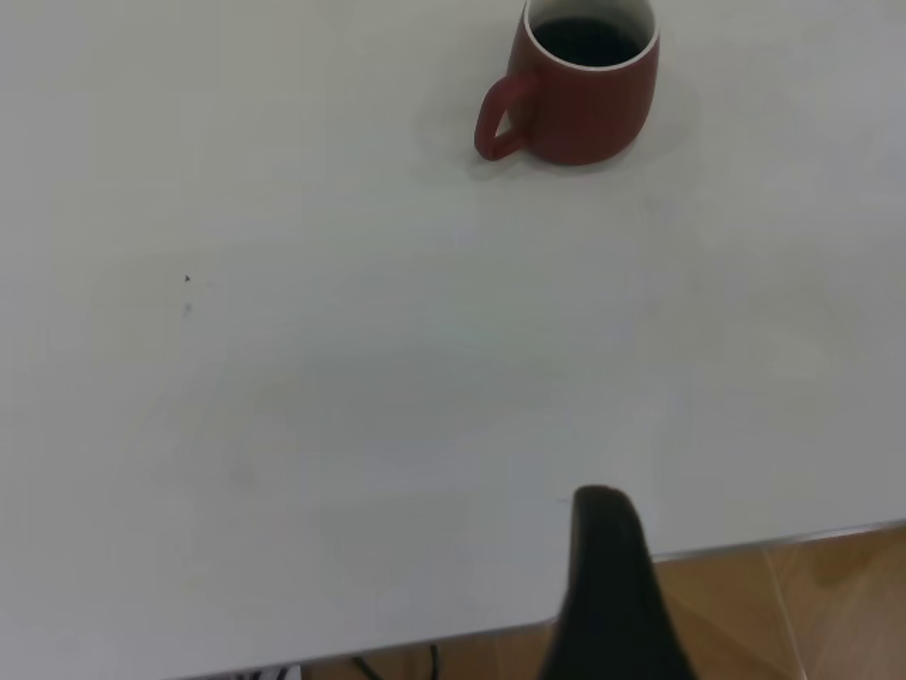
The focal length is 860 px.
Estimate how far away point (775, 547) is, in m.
0.48
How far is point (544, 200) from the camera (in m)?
0.57
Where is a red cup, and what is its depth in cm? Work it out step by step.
Location: (589, 84)
Endpoints: (496, 82), (654, 82)
Size in the image = 654 - 496 = 158 px
Actual size: about 9.9 cm
Depth = focal length * actual size / size in the image = 860 * 9.9 / 158 = 53.9 cm
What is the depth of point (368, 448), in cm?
49.6
